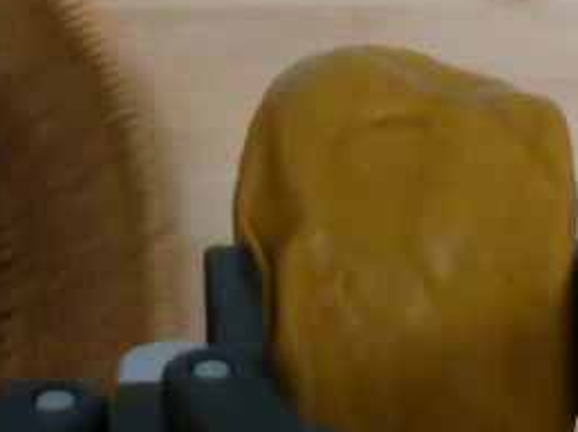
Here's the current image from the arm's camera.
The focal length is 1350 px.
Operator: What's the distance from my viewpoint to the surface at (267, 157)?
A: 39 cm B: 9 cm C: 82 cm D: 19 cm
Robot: D
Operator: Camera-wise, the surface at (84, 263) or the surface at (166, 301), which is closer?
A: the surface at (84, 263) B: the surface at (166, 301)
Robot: B
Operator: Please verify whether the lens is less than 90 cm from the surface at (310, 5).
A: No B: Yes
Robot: B
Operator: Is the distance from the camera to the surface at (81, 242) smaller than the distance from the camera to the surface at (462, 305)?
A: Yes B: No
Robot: B
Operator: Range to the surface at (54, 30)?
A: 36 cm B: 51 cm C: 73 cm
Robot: A
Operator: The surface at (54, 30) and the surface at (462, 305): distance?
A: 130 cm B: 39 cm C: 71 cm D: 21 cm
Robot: D
